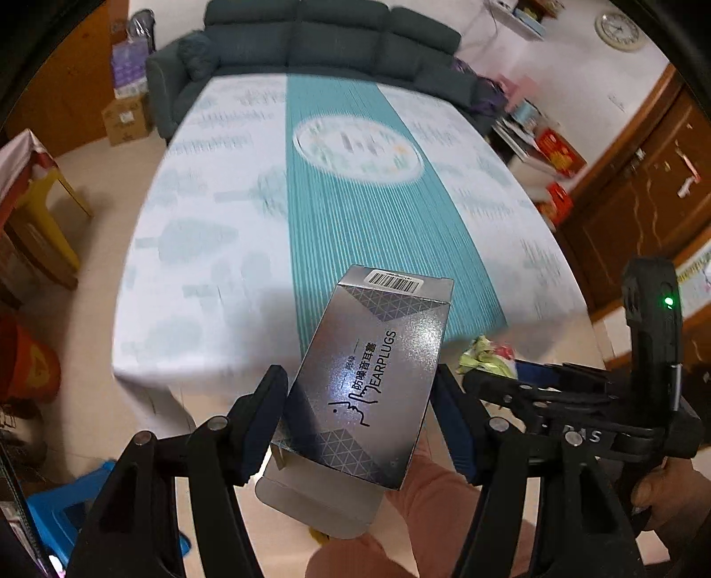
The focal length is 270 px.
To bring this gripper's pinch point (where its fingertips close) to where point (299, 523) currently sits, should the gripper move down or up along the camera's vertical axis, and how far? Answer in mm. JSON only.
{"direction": "down", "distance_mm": 643}

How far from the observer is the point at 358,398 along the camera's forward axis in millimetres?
99

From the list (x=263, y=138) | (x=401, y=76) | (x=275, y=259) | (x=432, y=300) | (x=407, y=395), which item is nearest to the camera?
(x=407, y=395)

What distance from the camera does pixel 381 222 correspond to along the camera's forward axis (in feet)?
0.942

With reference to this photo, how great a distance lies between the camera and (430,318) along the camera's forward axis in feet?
0.379

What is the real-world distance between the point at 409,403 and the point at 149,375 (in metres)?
0.196

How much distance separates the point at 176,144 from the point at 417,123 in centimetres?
43.3

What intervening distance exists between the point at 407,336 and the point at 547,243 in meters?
0.424

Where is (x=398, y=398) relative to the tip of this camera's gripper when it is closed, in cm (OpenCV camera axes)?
(1.7, 0.1, -3.4)

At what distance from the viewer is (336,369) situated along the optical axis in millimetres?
107

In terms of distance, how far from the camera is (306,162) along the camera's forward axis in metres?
0.308

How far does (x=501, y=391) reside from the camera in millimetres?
135

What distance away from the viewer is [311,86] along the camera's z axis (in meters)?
0.447

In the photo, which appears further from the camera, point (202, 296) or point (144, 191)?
point (144, 191)

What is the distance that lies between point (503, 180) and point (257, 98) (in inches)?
19.17

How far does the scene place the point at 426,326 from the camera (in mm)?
112

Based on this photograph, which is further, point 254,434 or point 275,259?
point 275,259

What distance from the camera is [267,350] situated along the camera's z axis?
0.198 metres

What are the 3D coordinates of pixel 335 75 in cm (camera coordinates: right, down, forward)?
(-11.2, -134.3, 121.7)

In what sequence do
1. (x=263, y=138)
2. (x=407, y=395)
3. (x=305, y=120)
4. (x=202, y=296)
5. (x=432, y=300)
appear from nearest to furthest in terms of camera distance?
(x=407, y=395) → (x=432, y=300) → (x=202, y=296) → (x=263, y=138) → (x=305, y=120)

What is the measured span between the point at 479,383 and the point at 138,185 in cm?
160.5

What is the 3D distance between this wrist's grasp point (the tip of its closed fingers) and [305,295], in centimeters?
11.1

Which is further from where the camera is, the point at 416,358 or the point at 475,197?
the point at 475,197

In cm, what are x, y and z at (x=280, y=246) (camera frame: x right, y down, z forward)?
(-6.8, -5.1, 24.3)

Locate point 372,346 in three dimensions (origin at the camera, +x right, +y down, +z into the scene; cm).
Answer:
(0.7, 1.8, 10.8)

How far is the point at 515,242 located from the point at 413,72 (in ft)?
6.009

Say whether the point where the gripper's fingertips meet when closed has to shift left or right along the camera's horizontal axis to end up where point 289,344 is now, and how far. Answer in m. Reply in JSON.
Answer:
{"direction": "left", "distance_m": 0.050}
